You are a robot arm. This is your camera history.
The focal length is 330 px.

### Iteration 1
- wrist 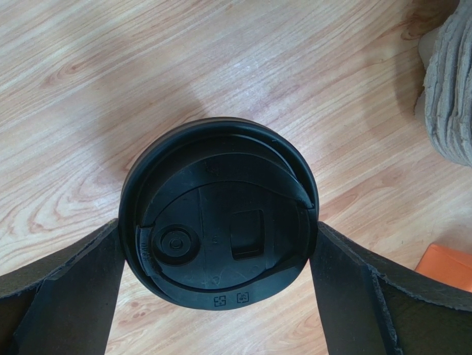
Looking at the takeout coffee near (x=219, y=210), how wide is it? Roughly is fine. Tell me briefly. 78 mm

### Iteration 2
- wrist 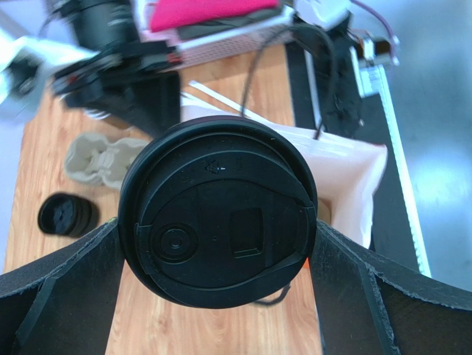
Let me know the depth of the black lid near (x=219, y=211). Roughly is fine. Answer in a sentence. The black lid near (x=219, y=211) sits about 128 mm away.
